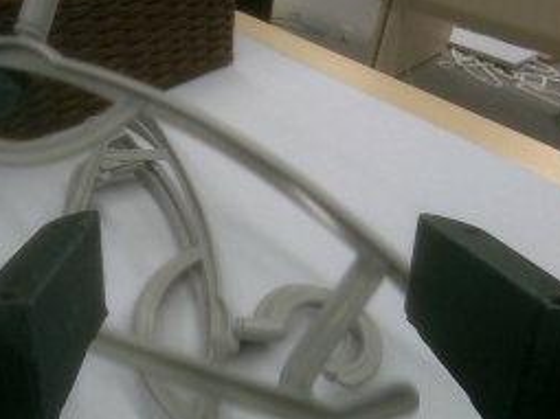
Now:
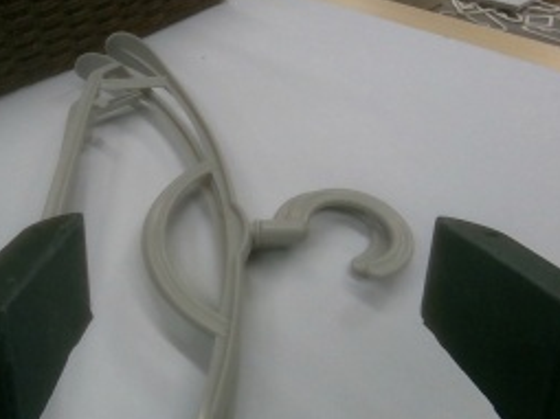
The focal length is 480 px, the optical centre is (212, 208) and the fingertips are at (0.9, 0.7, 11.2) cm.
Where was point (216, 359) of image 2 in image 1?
out of view
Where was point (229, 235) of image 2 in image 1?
[213, 327]
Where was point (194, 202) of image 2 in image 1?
[184, 283]
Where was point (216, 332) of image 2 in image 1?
out of view
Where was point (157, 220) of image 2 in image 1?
[148, 301]
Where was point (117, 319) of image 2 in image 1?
[100, 402]
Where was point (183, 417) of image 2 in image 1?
out of view
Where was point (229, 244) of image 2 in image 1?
[212, 336]
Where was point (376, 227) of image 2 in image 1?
[350, 329]
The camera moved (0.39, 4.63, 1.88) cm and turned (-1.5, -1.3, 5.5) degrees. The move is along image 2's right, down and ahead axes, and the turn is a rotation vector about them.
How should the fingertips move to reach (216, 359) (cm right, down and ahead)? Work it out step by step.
Match in image 1: out of view, so can't triangulate
Estimated depth: about 20.8 cm
Right of the camera = (x - centre x) * depth / focal length = (216 - 212) * 20.8 / 480 = 0.2 cm
Down from the camera = (y - centre y) * depth / focal length = (359 - 208) * 20.8 / 480 = 6.5 cm
From the fingertips = (right, down, depth) - fingertips = (0.2, 6.5, 20.8) - (0.9, 0.7, 11.2) = (-0.7, 5.8, 9.6) cm
Is that point where the fingertips would close? no
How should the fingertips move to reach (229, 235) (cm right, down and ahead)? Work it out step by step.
Match in image 1: (213, 327)
Lens distortion: small
Without the rotation = (213, 327) rotated by (1.5, 1.3, -5.5) degrees = (235, 313)
Shift in y = 313 - 235 = 78 px
Pixels from centre = 313 - 208 = 105 px
Depth = (focal length * move down - pixels from centre * move ahead) / shift = (480 * 4.63 - 105 * 1.88) / 78 = (2222.4 - 197.4) / 78 = 2025 / 78 = 26.0 cm
Right of the camera = (x - centre x) * depth / focal length = (229 - 212) * 26.0 / 480 = 0.9 cm
Down from the camera = (y - centre y) * depth / focal length = (235 - 208) * 26.0 / 480 = 1.5 cm
From the fingertips = (right, down, depth) - fingertips = (0.9, 1.5, 26.0) - (0.9, 0.7, 11.2) = (0.0, 0.8, 14.8) cm
Is that point where the fingertips would close? no
